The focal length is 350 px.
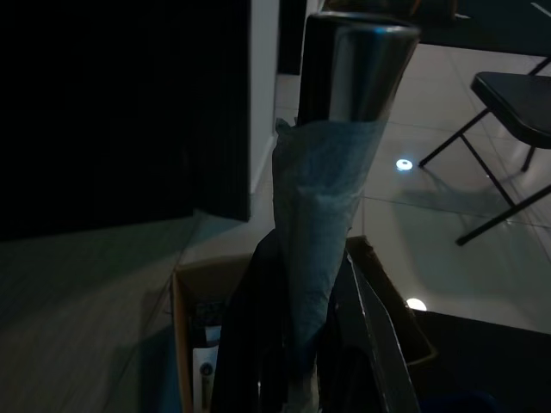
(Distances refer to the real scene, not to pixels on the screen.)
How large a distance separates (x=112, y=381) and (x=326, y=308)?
86.7 cm

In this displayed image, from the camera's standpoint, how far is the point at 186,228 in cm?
105.8

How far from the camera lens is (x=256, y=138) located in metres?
0.989

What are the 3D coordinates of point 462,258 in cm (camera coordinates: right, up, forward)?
(56.8, -15.1, 102.5)

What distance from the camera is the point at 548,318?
889mm

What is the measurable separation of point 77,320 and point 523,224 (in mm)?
1363

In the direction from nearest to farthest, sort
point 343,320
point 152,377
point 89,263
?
1. point 343,320
2. point 152,377
3. point 89,263

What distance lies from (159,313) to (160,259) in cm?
16.5

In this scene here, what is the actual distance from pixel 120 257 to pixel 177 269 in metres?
0.315

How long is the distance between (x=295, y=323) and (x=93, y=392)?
876 mm

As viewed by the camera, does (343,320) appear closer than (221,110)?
Yes

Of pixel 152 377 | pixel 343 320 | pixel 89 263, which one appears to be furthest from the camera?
pixel 89 263

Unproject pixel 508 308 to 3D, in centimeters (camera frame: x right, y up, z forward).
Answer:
(62.6, -26.7, 90.9)

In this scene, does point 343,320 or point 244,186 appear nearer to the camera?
point 343,320

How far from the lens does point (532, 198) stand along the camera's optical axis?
91.5 centimetres

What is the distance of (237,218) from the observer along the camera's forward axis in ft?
3.588

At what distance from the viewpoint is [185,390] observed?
0.592 meters

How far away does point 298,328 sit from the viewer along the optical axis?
68 mm

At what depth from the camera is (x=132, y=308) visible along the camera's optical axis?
2.840 feet

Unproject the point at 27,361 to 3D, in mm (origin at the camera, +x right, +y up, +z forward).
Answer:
(-566, -353, 790)

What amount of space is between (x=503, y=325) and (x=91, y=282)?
1.073 metres

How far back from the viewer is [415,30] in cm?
7.7

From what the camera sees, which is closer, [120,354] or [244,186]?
[120,354]
